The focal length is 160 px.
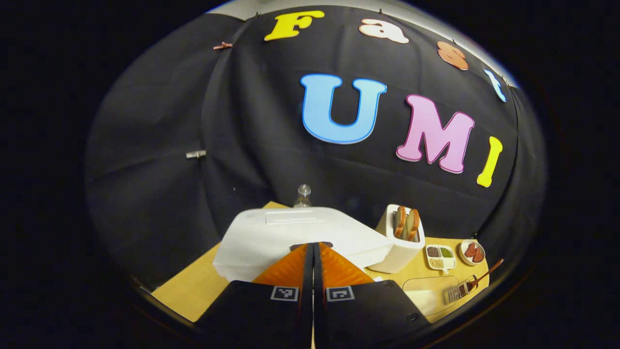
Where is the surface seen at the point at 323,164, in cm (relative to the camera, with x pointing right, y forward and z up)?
(4.7, 59.4, 6.5)

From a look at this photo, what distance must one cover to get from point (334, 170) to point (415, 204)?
15.31 inches

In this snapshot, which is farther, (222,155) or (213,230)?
(213,230)

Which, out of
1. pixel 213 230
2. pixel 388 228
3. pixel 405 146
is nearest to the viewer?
pixel 388 228

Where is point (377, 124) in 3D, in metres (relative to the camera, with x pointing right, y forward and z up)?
(0.238, 0.492, 0.222)

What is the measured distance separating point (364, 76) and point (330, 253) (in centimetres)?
61.7

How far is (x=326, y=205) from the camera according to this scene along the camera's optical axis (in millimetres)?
635

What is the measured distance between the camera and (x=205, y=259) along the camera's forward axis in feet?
1.05

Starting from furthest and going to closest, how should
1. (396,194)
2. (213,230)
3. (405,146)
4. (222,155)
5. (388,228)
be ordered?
1. (213,230)
2. (222,155)
3. (396,194)
4. (405,146)
5. (388,228)

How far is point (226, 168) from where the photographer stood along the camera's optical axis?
68.9 cm

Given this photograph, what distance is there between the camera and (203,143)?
63.5 centimetres

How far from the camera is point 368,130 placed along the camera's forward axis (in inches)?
19.97

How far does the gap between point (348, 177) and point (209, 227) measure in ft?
2.80

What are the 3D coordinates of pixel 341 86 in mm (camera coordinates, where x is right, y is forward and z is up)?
(112, 475, 391)

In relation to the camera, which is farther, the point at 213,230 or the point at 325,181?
the point at 213,230

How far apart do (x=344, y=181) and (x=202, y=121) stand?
29.73 inches

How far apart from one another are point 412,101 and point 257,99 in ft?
2.04

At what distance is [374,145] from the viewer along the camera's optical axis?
519 mm

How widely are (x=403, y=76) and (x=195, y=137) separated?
0.97 meters

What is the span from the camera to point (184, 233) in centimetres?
59.0

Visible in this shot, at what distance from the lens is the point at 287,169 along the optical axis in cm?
62.7

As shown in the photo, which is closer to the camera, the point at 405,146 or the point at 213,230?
the point at 405,146

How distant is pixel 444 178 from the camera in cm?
46.2
